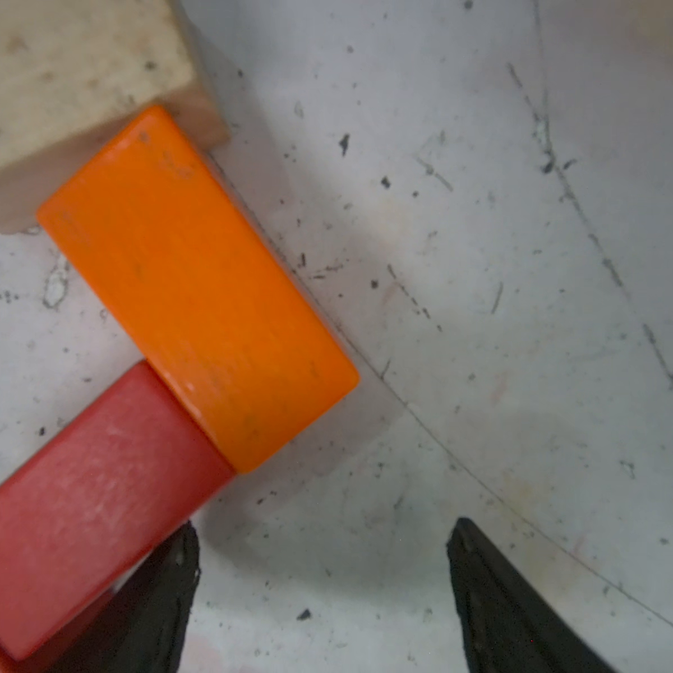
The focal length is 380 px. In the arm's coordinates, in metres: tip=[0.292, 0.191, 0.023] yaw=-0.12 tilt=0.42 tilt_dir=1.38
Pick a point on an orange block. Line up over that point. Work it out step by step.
Orange block: at (146, 222)
Going straight down, the gripper lands at: (319, 525)
Offset right in the image ≈ -0.033 m
Offset up in the image ≈ 0.070 m
Image right, in the arm's axes = (cos(yaw), sin(yaw)) = (cos(-0.12), sin(-0.12)) = (0.993, -0.120)
Image up, in the arm's axes = (-sin(yaw), cos(yaw)) = (0.120, 0.993)
Move = offset right × image right + offset up × image up = -0.033 × (0.993, -0.120) + 0.070 × (0.120, 0.993) = (-0.024, 0.073) m
New position = tip + move = (0.292, 0.191) + (-0.024, 0.073) = (0.268, 0.264) m
Distance to move = √((-0.024)² + 0.073²) = 0.077 m
Lined up to begin with (within 0.02 m)? 0.077 ≥ 0.02, so no
